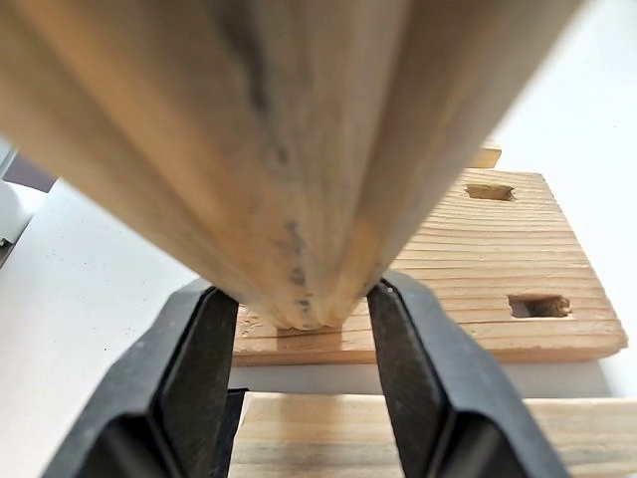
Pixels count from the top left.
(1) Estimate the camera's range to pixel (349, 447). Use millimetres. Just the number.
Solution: 108
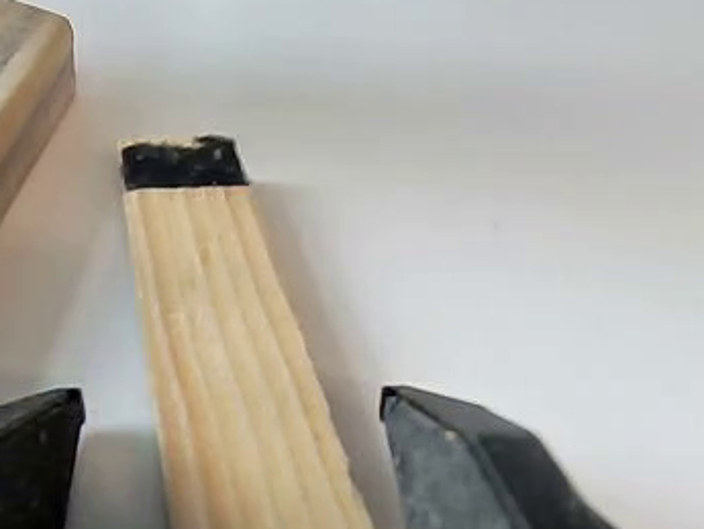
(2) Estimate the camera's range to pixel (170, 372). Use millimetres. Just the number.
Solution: 94
